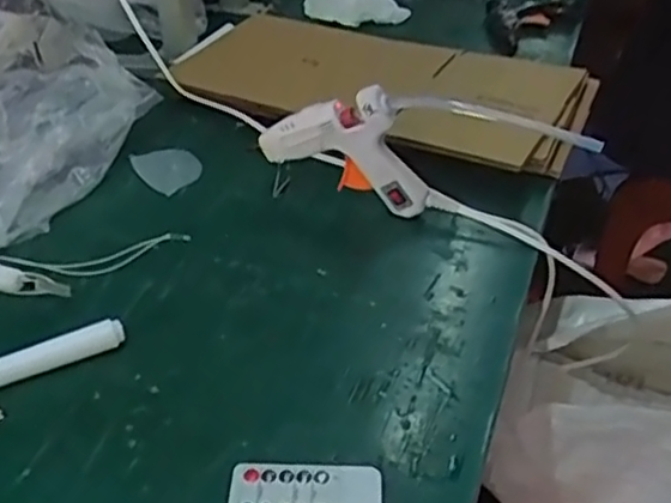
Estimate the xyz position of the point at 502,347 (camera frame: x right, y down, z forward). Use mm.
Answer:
(114, 66, 528)

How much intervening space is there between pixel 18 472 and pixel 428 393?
25.3 centimetres

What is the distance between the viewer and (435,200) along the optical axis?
0.655 meters

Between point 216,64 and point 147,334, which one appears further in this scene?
point 216,64

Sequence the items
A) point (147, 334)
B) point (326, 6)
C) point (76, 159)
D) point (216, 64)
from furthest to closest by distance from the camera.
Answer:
point (326, 6)
point (216, 64)
point (76, 159)
point (147, 334)

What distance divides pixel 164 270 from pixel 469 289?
23.5 cm

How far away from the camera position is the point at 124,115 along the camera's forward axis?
71.8cm

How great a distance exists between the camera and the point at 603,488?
734 mm

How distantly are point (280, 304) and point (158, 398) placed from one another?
115 millimetres

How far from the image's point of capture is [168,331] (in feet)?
1.784

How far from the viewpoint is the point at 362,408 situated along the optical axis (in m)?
0.484

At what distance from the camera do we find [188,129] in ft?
2.561

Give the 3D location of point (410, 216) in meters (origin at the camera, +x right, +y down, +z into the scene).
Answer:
(0.063, -0.030, 0.653)

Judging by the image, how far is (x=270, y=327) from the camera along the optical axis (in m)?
0.543

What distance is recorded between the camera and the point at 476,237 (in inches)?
25.25

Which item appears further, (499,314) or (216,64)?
(216,64)

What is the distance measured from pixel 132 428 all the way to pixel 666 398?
2.559 ft

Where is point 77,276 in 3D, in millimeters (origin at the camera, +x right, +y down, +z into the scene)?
(-200, 19, 591)

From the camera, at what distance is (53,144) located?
69.0 centimetres

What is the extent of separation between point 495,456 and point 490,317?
0.213 metres

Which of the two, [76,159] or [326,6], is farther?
[326,6]

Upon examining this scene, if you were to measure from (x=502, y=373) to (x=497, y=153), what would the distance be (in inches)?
8.48

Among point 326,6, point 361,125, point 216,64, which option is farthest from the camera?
point 326,6
